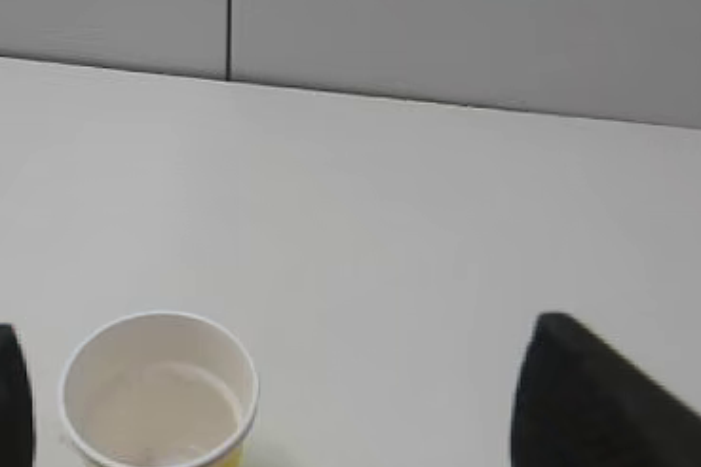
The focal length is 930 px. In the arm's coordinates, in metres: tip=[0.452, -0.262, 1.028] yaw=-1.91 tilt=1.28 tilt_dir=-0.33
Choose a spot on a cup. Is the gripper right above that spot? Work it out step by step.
Cup: pixel (160, 437)
Going straight down, the gripper lands: below the image
Gap right in the image: about -0.052 m
Gap up in the image: about 0.154 m
Image right, in the arm's axes = (cos(yaw), sin(yaw)) = (cos(-1.91), sin(-1.91)) = (-0.333, -0.943)
Image up, in the arm's axes = (-sin(yaw), cos(yaw)) = (0.943, -0.333)
Move = gap right * image right + gap up * image up = -0.052 * (-0.333, -0.943) + 0.154 * (0.943, -0.333) = (0.163, -0.002) m
New position = tip + move = (0.452, -0.262) + (0.163, -0.002) = (0.615, -0.264) m
Distance to move = sqrt(0.163^2 + (-0.002)^2) = 0.163 m
Lined up (within 0.02 m)? 0.163 >= 0.02, so no
